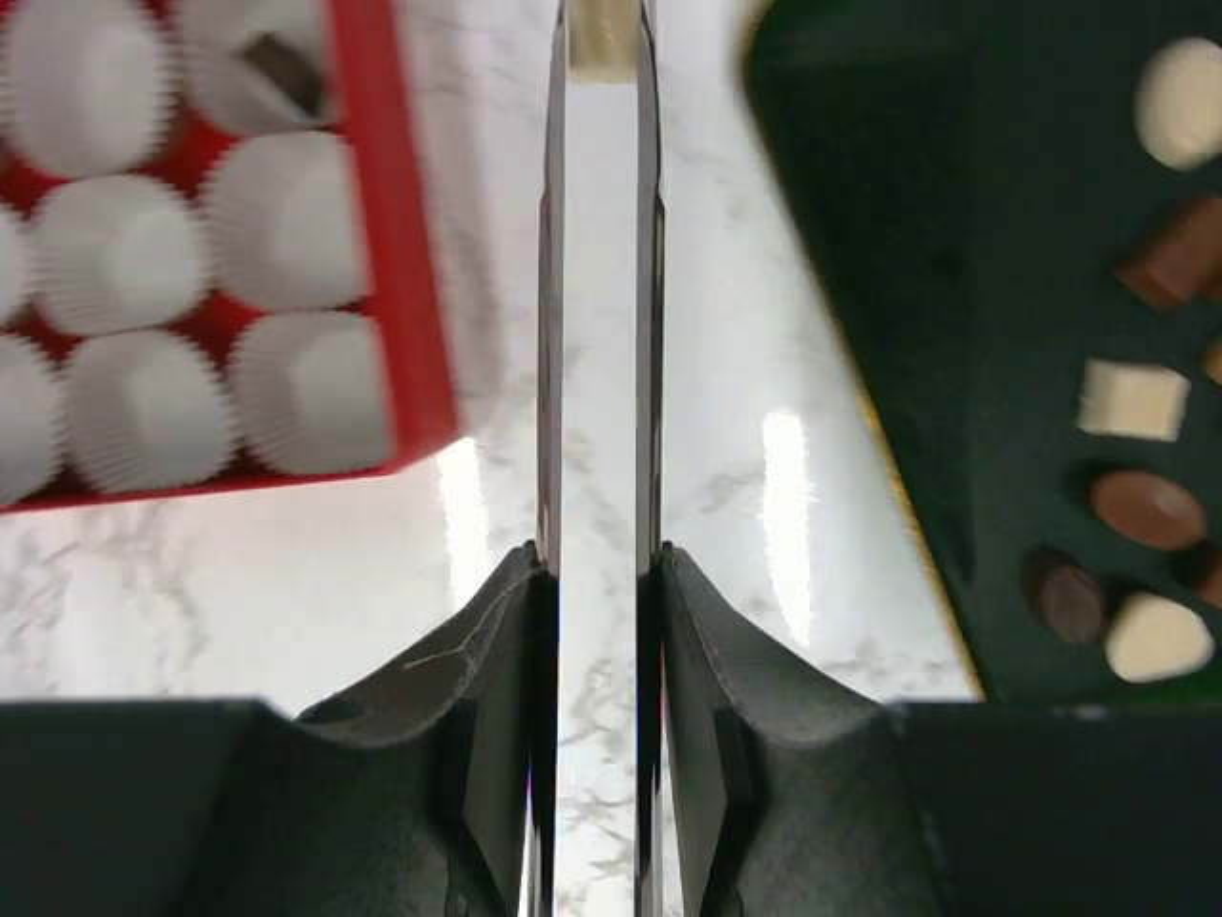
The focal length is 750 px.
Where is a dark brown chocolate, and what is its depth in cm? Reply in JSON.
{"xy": [1066, 602], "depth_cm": 28.3}
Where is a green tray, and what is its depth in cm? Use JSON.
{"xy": [969, 180], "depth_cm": 27.6}
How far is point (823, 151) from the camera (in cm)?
28.1
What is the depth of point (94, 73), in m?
0.292
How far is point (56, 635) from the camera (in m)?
0.368
